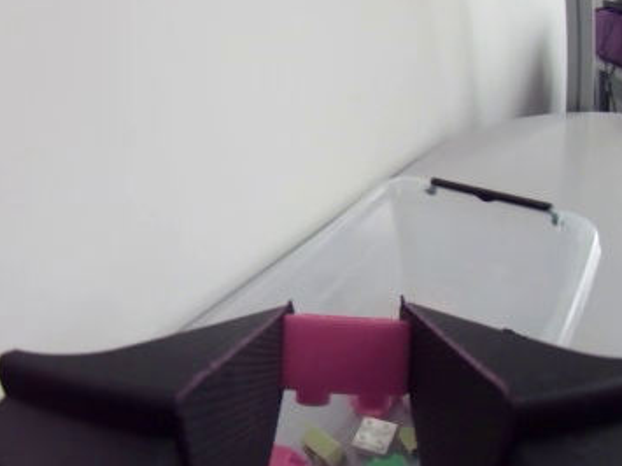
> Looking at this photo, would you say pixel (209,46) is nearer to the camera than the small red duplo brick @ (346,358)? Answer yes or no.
no
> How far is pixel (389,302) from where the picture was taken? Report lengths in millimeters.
about 370 mm
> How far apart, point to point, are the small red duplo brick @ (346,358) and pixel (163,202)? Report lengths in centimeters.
about 41 cm
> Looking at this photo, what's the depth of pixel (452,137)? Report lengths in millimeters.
about 839 mm
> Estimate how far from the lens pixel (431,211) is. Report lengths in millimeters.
about 330 mm
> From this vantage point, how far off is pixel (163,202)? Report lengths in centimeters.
about 46 cm
